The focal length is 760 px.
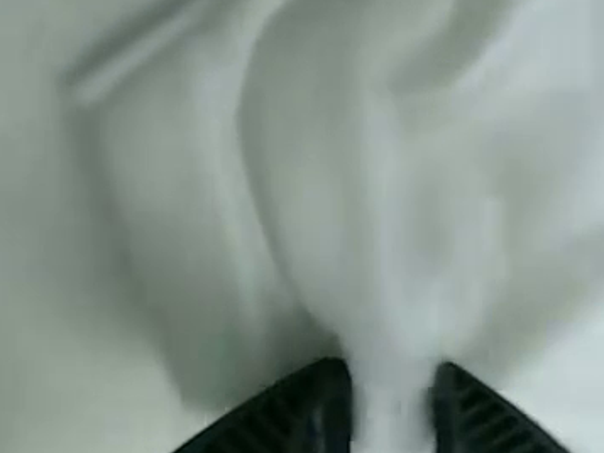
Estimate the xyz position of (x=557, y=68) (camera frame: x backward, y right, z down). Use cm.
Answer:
(-10.9, 3.7, -2.3)

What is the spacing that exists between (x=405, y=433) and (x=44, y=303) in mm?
59

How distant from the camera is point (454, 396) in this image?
4.42 inches

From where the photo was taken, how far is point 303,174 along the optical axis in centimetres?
11.1

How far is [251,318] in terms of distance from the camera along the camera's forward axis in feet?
0.39

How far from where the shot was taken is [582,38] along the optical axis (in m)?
0.11

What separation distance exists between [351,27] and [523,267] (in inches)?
1.78

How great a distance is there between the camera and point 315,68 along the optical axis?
10.7cm

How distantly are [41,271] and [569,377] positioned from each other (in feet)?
0.28

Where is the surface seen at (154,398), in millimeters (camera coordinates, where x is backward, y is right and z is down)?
(-117, -22, 26)

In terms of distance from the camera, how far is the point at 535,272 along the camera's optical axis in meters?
0.12

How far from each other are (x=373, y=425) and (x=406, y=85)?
0.06 metres

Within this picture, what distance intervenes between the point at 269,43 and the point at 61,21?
0.085 feet

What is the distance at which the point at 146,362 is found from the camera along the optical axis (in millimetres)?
116

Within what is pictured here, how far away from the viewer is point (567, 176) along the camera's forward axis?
0.11 metres

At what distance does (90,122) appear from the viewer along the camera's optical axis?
10.6cm

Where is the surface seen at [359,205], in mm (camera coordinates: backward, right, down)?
(-113, 8, -3)
